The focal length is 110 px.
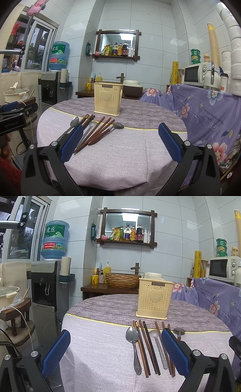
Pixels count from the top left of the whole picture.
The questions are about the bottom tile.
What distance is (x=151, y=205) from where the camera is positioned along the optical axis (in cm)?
121.6

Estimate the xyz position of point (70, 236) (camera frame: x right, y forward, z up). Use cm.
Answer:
(-52.3, 101.1, 61.7)

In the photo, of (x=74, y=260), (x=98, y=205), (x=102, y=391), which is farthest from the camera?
(x=98, y=205)

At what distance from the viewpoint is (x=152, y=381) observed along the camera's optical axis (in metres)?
0.152

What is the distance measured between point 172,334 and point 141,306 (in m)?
0.352

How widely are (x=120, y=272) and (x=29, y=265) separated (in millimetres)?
1079

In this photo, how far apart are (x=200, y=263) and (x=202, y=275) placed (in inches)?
6.33

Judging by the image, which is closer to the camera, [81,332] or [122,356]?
[122,356]

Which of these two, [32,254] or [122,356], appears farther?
[32,254]

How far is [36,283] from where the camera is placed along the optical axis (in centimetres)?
85.4

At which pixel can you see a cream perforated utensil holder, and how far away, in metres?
(155, 299), 0.424 metres

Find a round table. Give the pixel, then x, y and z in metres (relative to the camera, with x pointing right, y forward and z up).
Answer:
[101,380], at (-0.032, 0.152, -0.149)

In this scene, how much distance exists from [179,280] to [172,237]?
60.9cm

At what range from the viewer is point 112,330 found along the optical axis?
33.1 cm

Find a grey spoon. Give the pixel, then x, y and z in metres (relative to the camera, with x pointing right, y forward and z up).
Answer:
[158,349], at (0.096, 0.250, -0.137)

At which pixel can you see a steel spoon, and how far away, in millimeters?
[133, 347], 257 millimeters

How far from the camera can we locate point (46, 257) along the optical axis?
0.859 meters

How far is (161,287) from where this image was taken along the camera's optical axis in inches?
16.14

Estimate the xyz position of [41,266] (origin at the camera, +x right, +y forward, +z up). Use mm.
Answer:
(-691, 798, 250)

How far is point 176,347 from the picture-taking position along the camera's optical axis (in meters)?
0.076

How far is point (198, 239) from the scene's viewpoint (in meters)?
1.249
